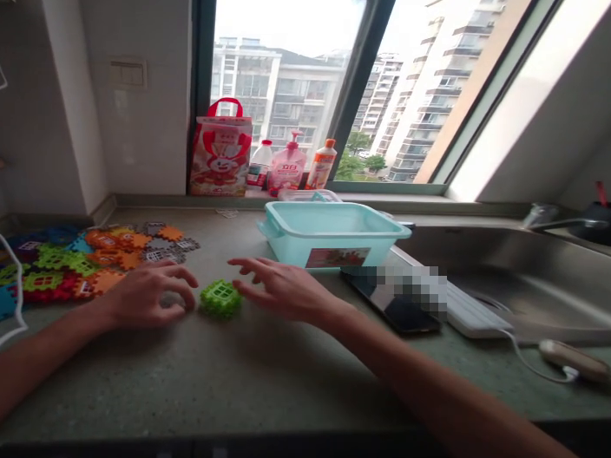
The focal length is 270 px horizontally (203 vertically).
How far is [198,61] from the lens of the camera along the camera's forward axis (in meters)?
0.579

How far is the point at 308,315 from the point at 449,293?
0.288 meters

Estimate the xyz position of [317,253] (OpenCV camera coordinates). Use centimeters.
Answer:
(1.8, 5.7, 53.6)

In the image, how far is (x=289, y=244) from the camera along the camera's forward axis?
0.523m

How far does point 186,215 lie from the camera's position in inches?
26.37

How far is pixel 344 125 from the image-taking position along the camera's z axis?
0.832 m

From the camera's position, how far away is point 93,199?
51.6cm

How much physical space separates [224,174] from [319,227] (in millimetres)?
313

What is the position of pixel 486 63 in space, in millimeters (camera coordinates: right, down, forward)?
(532, -673, 958)

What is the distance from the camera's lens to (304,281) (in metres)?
0.389

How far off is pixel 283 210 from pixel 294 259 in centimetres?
14.4

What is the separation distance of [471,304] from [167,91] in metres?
1.226

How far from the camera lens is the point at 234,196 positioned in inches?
30.14

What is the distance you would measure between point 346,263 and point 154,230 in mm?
412

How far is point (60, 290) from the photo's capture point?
1.093ft

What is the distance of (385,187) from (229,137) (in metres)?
0.697

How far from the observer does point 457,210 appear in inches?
45.06

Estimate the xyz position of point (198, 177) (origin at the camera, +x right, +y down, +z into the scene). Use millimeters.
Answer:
(-287, -187, 689)
